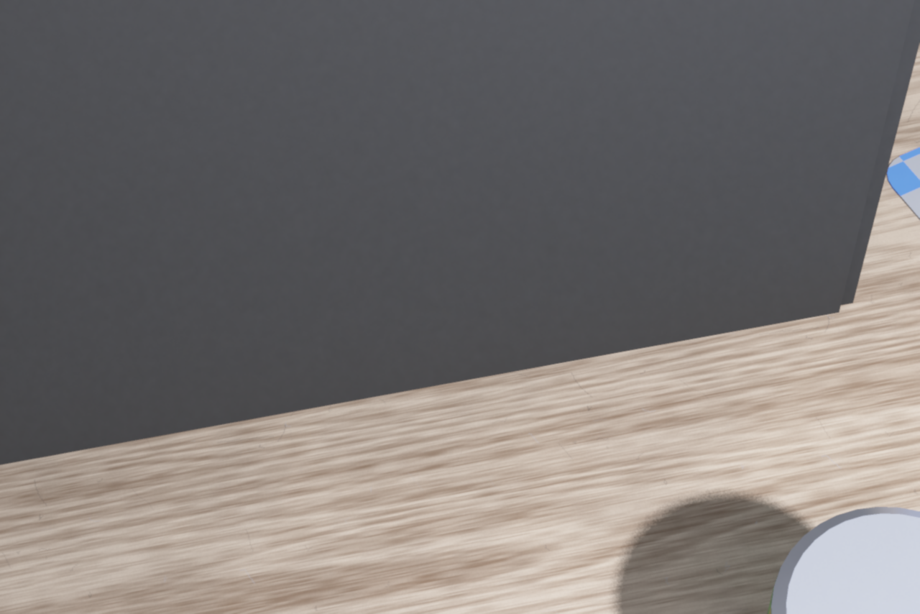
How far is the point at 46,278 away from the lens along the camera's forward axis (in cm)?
43.7

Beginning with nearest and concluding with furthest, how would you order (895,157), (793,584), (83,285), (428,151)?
(793,584) < (428,151) < (83,285) < (895,157)

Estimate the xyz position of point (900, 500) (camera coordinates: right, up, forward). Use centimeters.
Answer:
(17.8, -7.8, 47.9)

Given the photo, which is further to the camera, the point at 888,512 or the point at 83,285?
the point at 83,285

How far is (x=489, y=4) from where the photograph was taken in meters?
0.356

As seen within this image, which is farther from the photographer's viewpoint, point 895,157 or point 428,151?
point 895,157

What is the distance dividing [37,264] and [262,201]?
88 millimetres

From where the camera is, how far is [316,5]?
0.348 metres

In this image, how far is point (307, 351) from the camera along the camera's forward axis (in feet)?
1.642

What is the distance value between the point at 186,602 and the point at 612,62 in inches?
11.23

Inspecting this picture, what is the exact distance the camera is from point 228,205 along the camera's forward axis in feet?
1.365

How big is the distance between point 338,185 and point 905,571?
22.3cm

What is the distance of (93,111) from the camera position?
0.371m

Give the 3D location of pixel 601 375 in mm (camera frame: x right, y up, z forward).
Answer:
(63, -31, 529)

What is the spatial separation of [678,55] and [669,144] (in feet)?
0.143

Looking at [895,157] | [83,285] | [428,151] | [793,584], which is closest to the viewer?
[793,584]

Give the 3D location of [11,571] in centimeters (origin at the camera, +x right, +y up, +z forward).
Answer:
(-19.6, -11.5, 51.6)

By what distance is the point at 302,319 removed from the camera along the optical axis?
48.0 cm

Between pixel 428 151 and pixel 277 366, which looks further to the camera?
pixel 277 366

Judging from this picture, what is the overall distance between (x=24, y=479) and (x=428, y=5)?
31.5 centimetres

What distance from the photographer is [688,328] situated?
0.525 m

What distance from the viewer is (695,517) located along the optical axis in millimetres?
487

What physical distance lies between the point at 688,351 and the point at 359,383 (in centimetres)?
14.8
